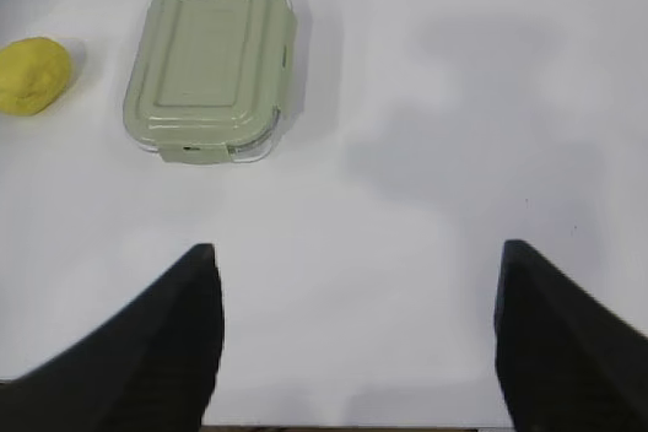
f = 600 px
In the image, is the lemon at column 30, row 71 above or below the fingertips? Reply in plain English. In the image, the lemon at column 30, row 71 is above the fingertips.
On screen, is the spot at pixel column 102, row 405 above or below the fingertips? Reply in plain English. In the frame, the spot at pixel column 102, row 405 is below the fingertips.
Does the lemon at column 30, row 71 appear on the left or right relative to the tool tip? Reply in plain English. Left for the lemon at column 30, row 71.
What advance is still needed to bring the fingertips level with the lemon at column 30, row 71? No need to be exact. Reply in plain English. The lemon at column 30, row 71 is 0.33 m ahead.
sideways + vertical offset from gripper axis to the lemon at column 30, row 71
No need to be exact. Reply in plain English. Move 0.23 m to the left and 0.05 m down.
